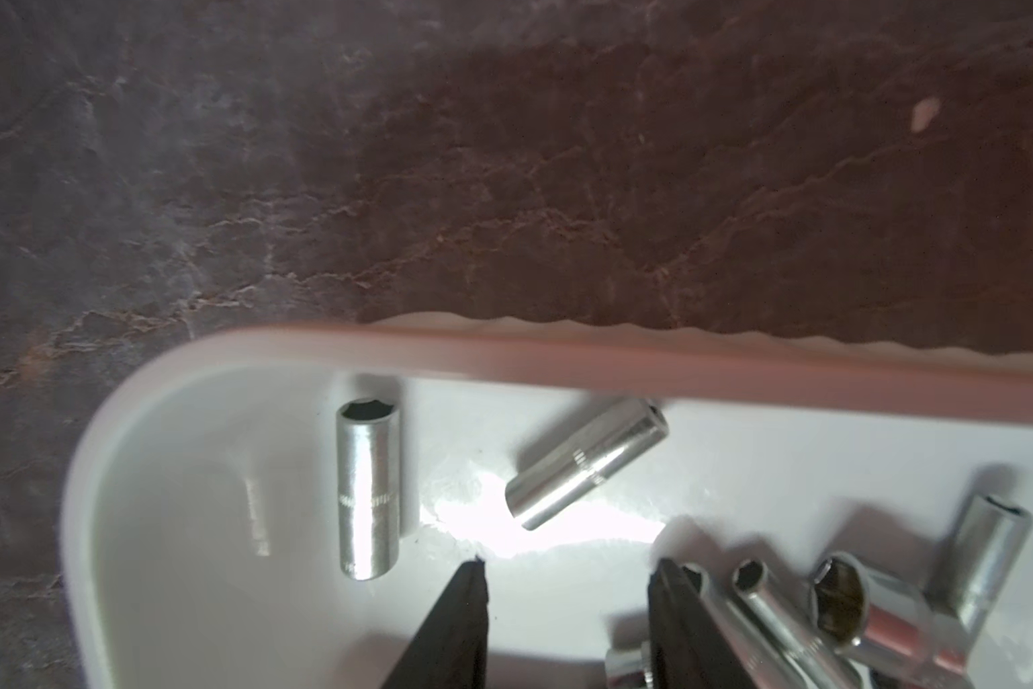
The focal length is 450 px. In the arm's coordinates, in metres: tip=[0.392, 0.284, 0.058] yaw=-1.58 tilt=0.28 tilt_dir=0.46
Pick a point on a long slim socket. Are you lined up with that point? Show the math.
Long slim socket: at (795, 637)
Where the gripper would land: (580, 494)
Error right in the image ≈ 0.060 m
Error up in the image ≈ -0.032 m
Image right, in the arm's axes = (cos(yaw), sin(yaw)) = (cos(-1.58), sin(-1.58)) = (-0.009, -1.000)
Image up, in the arm's axes = (-sin(yaw), cos(yaw)) = (1.000, -0.009)
Move = error right * image right + error up * image up = 0.060 * (-0.009, -1.000) + (-0.032) * (1.000, -0.009) = (-0.033, -0.060) m
Goal = tip + move = (0.392, 0.284) + (-0.033, -0.060) = (0.359, 0.224) m
Distance to move = sqrt((-0.033)^2 + (-0.060)^2) = 0.068 m
Lined up (within 0.02 m)? 0.068 >= 0.02, so no
